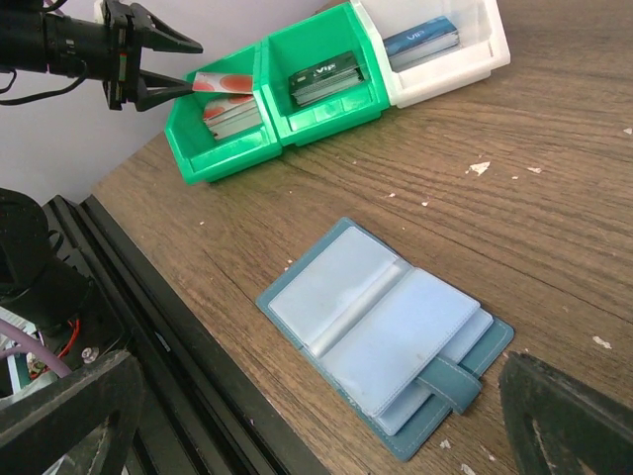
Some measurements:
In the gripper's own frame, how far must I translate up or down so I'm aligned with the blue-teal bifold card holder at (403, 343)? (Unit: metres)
0.089 m down.
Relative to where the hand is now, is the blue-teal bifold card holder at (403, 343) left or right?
Right.
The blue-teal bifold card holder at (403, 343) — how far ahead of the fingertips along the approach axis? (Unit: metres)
0.117 m.
